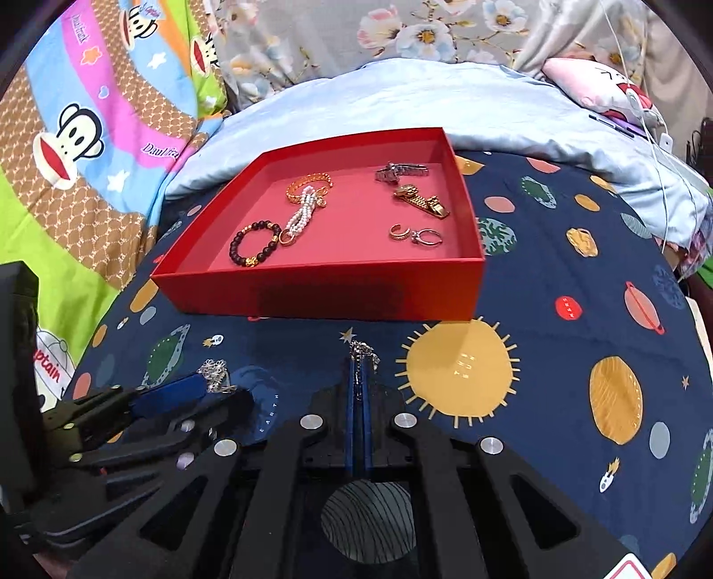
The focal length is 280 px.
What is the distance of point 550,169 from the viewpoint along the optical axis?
25.9 centimetres

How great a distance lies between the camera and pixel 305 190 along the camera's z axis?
271 mm

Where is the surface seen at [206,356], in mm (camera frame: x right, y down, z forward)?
(-114, 43, 182)

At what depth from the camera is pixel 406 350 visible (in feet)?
0.51

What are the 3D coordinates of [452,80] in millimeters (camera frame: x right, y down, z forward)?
(284, -662, 603)

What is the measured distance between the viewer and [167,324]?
0.708 feet

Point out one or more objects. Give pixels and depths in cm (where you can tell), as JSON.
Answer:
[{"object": "white cable", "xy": [648, 134]}, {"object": "cartoon-print quilt", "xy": [89, 134]}, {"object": "red tray", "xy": [321, 299], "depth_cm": 16.4}, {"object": "navy cloth", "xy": [557, 356], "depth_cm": 13.0}, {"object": "thin silver chain", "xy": [363, 356]}, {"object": "pale blue blanket", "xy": [424, 98], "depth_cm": 45.0}]

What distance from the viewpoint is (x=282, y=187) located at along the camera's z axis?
0.33 metres

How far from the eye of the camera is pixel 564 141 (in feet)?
0.85

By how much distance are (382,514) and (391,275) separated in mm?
120

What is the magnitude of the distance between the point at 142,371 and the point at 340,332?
188 millimetres

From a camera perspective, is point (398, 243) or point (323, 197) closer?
point (398, 243)

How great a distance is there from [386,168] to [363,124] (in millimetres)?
147

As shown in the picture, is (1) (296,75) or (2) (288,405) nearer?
(2) (288,405)

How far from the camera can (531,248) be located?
0.613ft

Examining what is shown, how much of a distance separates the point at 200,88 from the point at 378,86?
621mm

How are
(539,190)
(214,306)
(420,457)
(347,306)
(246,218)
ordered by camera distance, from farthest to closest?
(246,218)
(539,190)
(214,306)
(347,306)
(420,457)

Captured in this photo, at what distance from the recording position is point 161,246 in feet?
1.10
